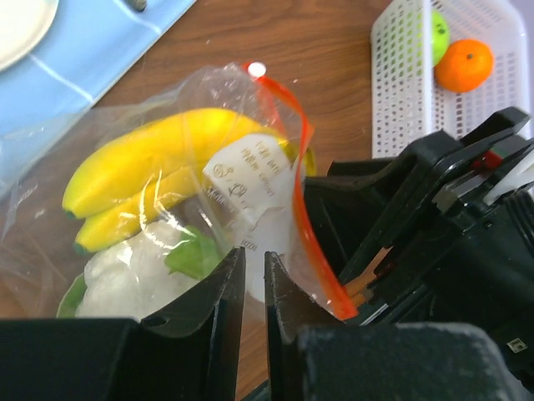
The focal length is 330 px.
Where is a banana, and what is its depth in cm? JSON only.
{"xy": [180, 139], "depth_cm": 22.5}
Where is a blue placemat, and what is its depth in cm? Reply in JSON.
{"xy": [95, 39], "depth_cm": 25.2}
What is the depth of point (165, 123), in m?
0.226
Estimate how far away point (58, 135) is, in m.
0.232
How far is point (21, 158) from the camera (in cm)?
22.1
